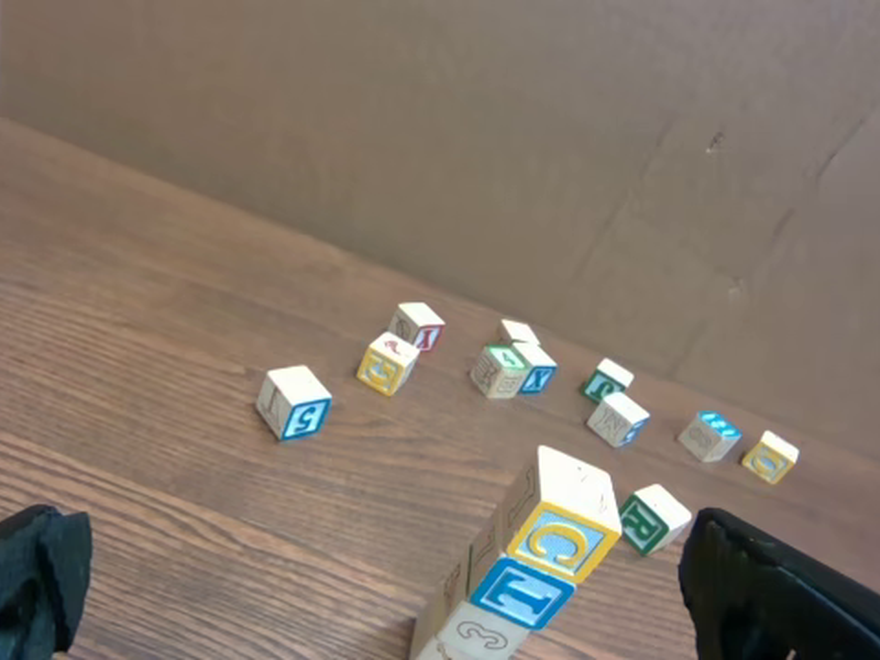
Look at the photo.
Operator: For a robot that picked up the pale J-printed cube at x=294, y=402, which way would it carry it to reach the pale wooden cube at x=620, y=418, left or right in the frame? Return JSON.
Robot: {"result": "right"}
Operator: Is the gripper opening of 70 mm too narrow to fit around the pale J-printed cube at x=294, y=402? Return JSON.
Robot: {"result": false}
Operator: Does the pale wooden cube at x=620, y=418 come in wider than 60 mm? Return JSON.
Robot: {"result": false}
